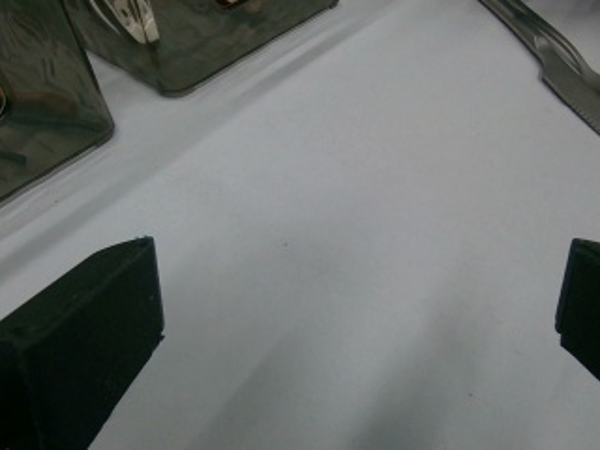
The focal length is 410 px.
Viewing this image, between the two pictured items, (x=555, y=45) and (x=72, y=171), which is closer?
(x=72, y=171)

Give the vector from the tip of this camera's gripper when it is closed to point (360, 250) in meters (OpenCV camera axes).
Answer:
(0.007, 0.003, 0.041)

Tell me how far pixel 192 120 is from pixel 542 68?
0.201 meters

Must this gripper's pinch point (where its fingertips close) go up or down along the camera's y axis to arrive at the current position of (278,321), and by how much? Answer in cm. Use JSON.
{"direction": "down", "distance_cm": 2.6}

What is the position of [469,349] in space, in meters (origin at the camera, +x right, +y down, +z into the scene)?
(0.056, 0.041, 0.130)

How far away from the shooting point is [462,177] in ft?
0.582

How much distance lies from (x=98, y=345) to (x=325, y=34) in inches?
9.13

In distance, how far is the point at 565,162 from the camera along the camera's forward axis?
18.5cm

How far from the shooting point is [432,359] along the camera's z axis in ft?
0.420

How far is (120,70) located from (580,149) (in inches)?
9.39

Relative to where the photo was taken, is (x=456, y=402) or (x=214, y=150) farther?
(x=214, y=150)

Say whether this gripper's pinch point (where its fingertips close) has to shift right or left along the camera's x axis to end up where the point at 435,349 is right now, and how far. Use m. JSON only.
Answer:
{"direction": "right", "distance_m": 0.028}

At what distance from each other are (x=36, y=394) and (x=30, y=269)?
0.357 ft

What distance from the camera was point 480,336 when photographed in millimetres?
133

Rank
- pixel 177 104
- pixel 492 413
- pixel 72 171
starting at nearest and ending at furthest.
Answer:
pixel 492 413
pixel 72 171
pixel 177 104

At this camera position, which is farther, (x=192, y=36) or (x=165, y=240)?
(x=192, y=36)

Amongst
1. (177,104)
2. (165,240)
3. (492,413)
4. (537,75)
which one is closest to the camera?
(492,413)

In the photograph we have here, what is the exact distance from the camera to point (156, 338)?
85mm

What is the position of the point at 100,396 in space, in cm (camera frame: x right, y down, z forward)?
(-3.3, 2.8, 6.8)

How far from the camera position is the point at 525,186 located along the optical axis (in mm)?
175

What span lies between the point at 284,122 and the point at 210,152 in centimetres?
3.9

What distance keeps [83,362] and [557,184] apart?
0.191 meters

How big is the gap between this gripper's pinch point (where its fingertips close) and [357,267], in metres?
0.038

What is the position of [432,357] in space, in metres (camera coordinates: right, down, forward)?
(0.043, 0.043, 0.128)

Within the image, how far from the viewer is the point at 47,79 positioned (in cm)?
15.4

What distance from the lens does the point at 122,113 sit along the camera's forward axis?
19.8 cm

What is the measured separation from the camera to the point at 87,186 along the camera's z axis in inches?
6.70
